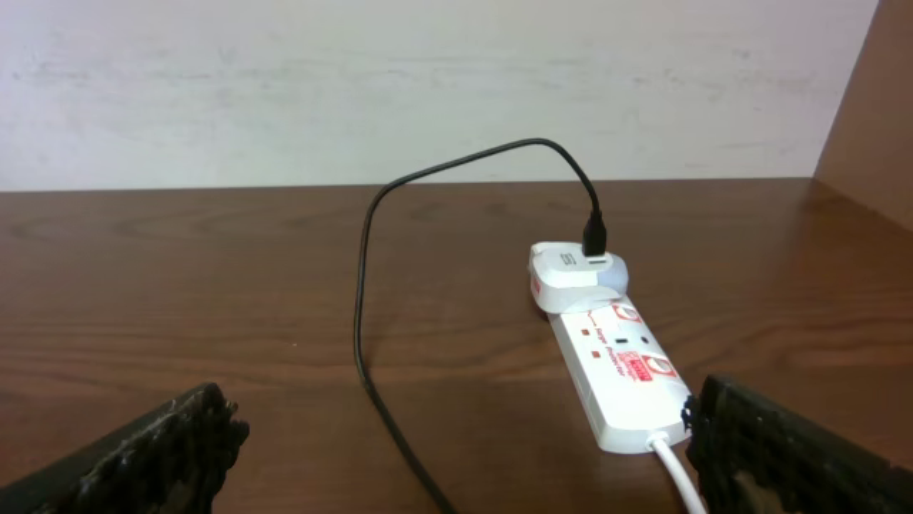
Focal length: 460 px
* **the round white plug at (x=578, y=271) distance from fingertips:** 26.2 centimetres.
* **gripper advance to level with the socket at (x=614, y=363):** 17.1 centimetres.
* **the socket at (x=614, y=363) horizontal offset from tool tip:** Right 10.3 centimetres.
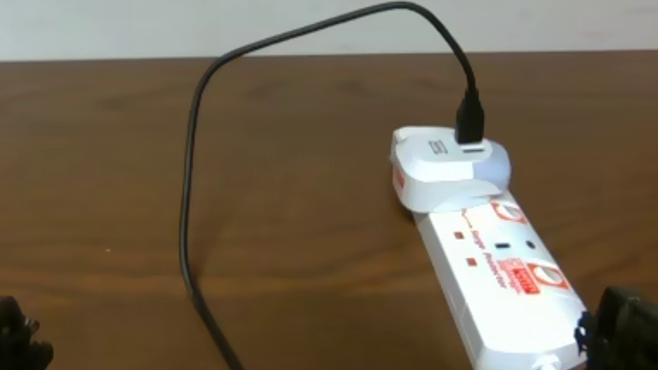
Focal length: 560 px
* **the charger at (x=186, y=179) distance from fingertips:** 28.7 centimetres.
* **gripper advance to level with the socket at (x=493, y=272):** 17.1 centimetres.
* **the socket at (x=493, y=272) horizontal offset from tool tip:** Right 10.3 centimetres.
